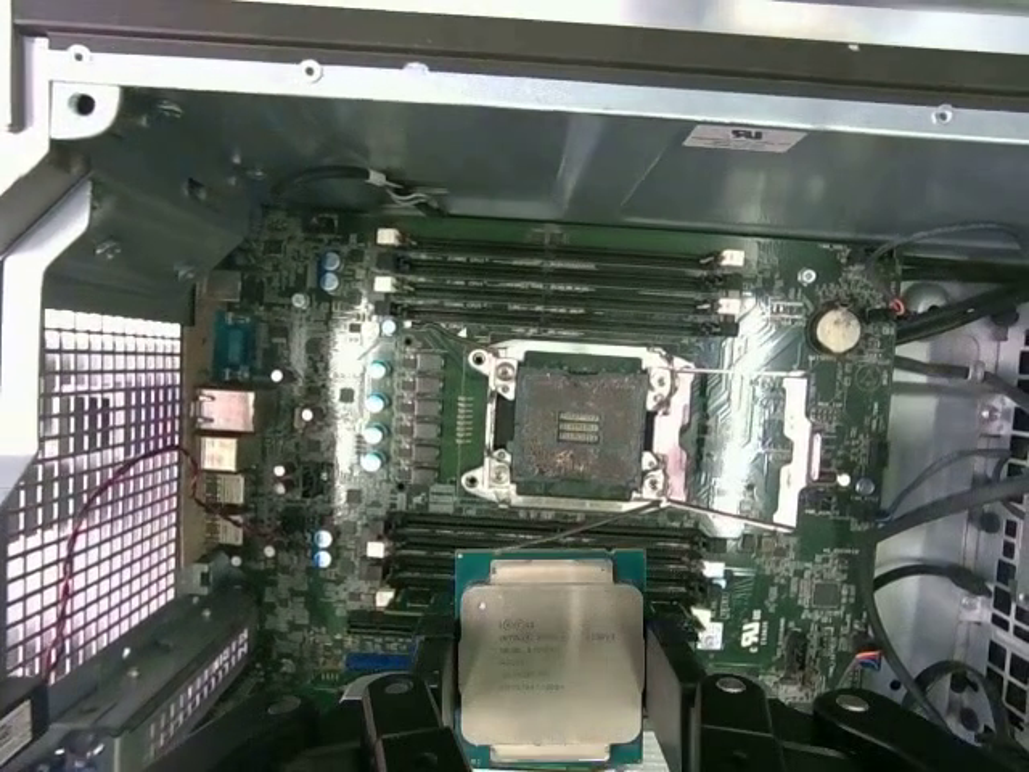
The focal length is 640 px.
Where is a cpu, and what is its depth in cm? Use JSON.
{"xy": [550, 660], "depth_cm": 14.3}
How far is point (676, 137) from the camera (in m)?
0.179
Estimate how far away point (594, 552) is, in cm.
15.4
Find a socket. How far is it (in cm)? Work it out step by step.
Position in the image: (574, 425)
Edges: (483, 421), (678, 431)
Apparent size = √((678 - 483)² + (431 - 421)²) = 195 px
Actual size ≈ 8.8 cm
Depth = focal length · actual size / apparent size = 640 · 8.8 / 195 = 28.9 cm
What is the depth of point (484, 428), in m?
0.291
